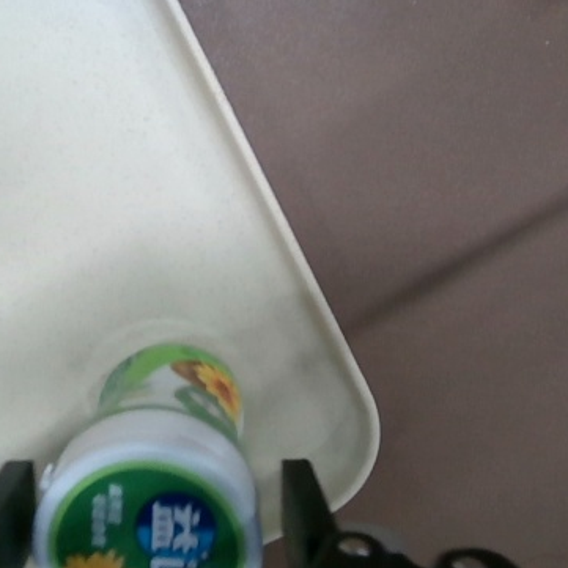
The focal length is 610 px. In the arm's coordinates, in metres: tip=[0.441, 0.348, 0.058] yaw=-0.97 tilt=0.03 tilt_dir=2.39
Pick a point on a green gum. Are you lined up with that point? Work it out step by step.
Green gum: at (156, 520)
Where the gripper would land: (162, 479)
Error right in the image ~ 0.001 m
Error up in the image ~ 0.000 m
Image right, in the arm's axes = (cos(yaw), sin(yaw)) = (cos(-0.97), sin(-0.97)) = (0.565, -0.825)
Image up, in the arm's axes = (-sin(yaw), cos(yaw)) = (0.825, 0.565)
Move = error right * image right + error up * image up = 0.001 * (0.565, -0.825) + 0.000 * (0.825, 0.565) = (0.001, -0.001) m
New position = tip + move = (0.441, 0.348) + (0.001, -0.001) = (0.442, 0.347) m
Length of the move = sqrt(0.001**2 + (-0.001)**2) = 0.001 m
Lined up (within 0.02 m)? 0.001 < 0.02, so yes
